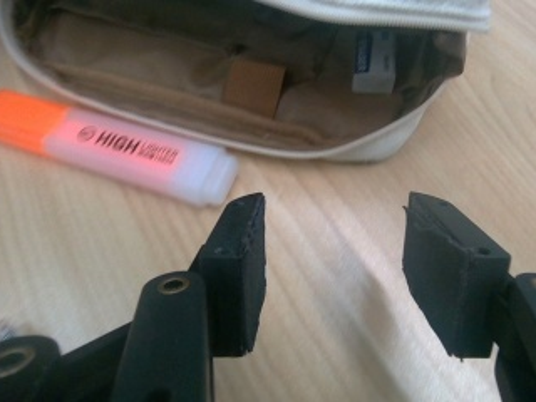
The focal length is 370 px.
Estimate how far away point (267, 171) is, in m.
0.157
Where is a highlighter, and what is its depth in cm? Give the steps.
Pixel: (173, 164)
Edge pixels: (96, 171), (113, 118)
Apparent span = √((113 − 96)² + (171 − 118)²) = 56 px
Actual span ≈ 2.4 cm
Depth = focal length × actual span ÷ apparent span = 370 × 2.4 ÷ 56 = 15.9 cm
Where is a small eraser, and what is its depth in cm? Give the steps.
Pixel: (374, 57)
Edge pixels: (355, 62), (394, 62)
Apparent span = 394 − 355 = 39 px
Actual span ≈ 1.7 cm
Depth = focal length × actual span ÷ apparent span = 370 × 1.7 ÷ 39 = 16.1 cm
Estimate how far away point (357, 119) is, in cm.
15.7
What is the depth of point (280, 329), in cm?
12.8
